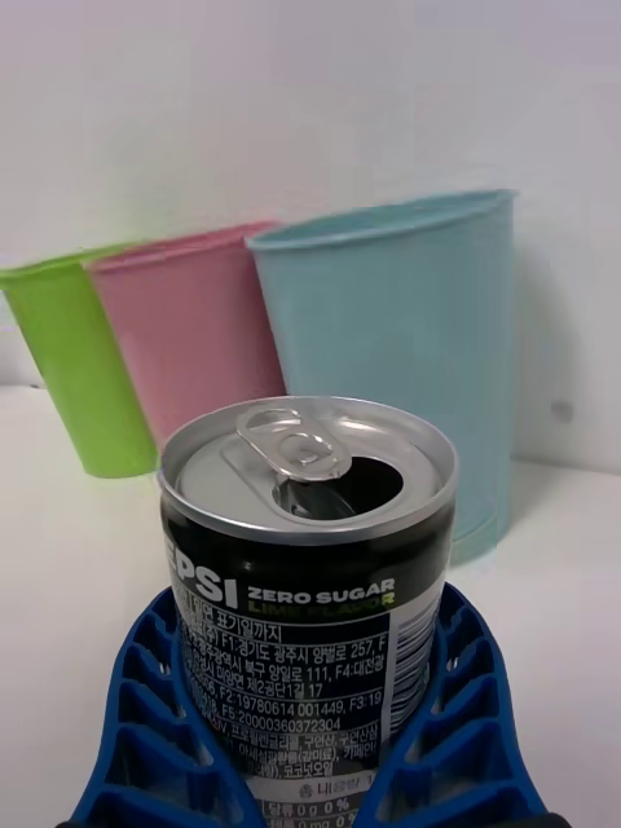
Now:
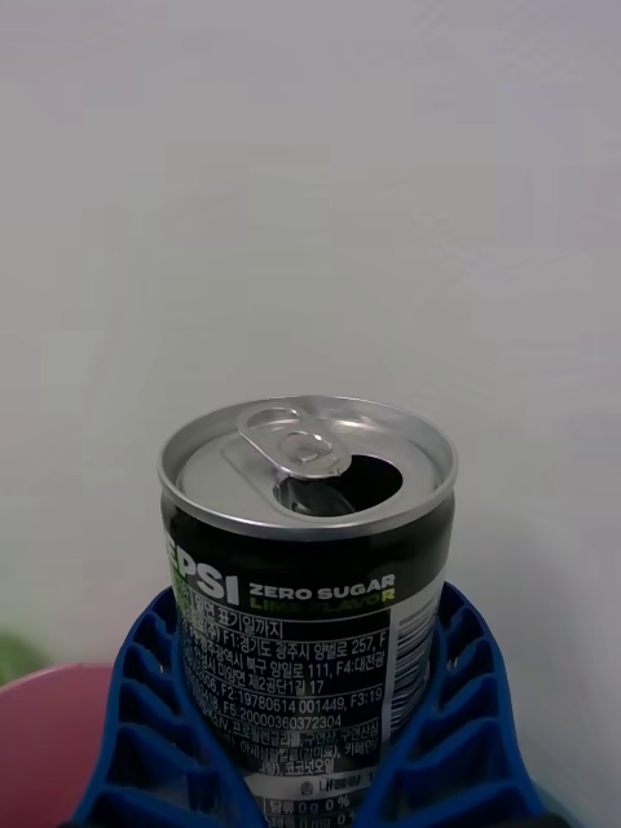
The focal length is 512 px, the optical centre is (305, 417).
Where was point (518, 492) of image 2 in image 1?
[491, 19]
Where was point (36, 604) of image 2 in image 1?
[189, 210]
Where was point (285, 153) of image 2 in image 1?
out of view
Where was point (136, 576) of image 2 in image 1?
[260, 158]
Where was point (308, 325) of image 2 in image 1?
out of view
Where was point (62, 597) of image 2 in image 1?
[208, 196]
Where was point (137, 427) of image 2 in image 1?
[271, 33]
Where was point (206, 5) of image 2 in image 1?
out of view
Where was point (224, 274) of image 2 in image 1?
out of view
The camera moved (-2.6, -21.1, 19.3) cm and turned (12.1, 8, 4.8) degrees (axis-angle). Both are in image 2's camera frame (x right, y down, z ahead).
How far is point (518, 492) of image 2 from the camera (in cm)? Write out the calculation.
Match in image 1: (491, 19)
Lens distortion: too large to triangulate
Depth by eye ≈ 18.2 cm
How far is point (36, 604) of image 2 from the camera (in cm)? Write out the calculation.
Match in image 1: (189, 210)
Lens distortion: small
Corrected for the turn = (189, 210) rotated by (-12.1, -8, -4.8) degrees = (108, 334)
Disparity in y = 334 - 604 = -270 px
Pixels from centre = 334 - 417 = -83 px
Depth = (focal length · move down - pixels from centre · move ahead) / disparity = (512 · (-21.1) - (-83) · 19.3) / (-270) = (-10803.2 - (-1601.9)) / (-270) = -9201.3 / (-270) = 34.1 cm
